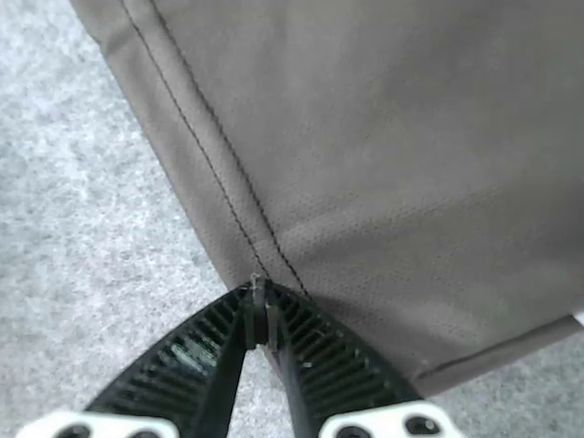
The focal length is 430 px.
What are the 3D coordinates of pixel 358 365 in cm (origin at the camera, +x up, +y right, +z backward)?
(-3.0, 1.4, -9.0)

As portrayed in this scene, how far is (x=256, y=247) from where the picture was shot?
0.387ft

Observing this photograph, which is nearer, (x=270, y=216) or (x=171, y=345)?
(x=171, y=345)

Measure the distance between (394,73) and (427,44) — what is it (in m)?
0.01

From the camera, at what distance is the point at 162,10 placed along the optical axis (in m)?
0.11

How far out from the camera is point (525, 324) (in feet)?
0.39

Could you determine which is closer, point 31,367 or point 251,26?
point 251,26

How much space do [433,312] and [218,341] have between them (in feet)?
0.19

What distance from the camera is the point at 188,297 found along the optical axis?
0.413 feet

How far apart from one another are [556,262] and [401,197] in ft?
0.14

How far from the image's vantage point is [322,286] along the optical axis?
0.391 ft

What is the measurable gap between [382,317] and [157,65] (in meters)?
0.09

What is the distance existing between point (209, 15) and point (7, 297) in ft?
0.33

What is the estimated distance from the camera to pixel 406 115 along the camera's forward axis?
0.371 feet

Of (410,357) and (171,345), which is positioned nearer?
(171,345)

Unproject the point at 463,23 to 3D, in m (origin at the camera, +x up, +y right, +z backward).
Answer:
(0.048, 0.042, -0.109)

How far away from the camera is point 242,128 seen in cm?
11.4

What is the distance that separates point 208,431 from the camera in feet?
0.27

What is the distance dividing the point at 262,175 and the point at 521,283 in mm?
74

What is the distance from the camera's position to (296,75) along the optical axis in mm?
112

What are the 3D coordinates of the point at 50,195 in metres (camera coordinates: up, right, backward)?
(0.007, -0.069, -0.122)
